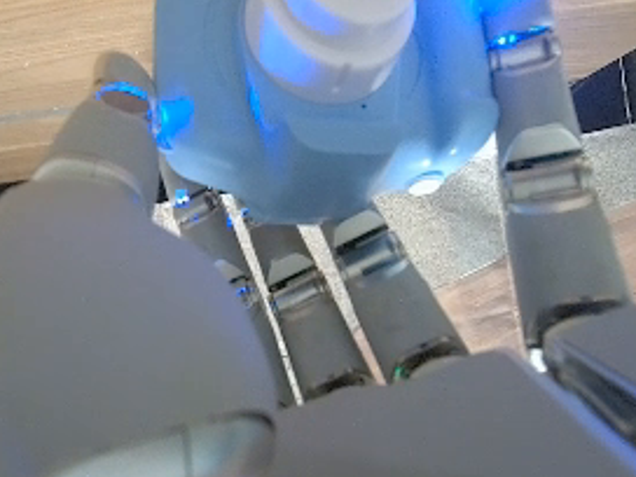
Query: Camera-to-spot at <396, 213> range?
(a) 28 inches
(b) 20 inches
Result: a
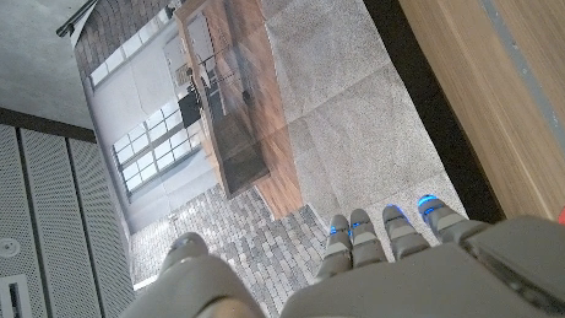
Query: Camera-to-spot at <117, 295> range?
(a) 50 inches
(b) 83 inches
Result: a
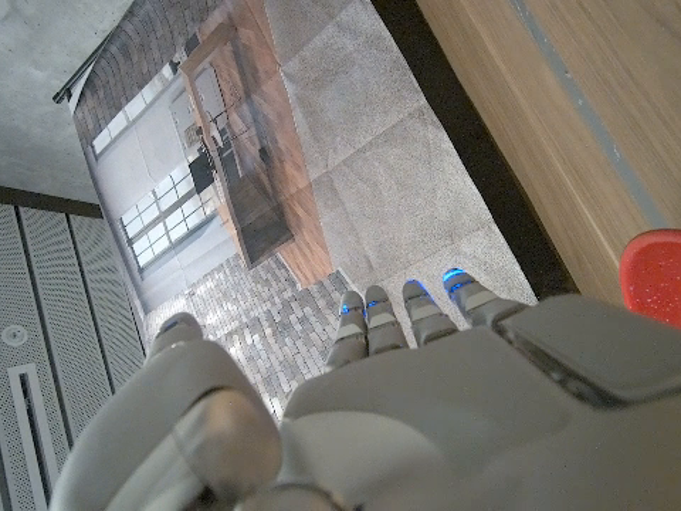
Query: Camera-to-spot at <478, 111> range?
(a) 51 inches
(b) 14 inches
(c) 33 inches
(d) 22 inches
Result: d
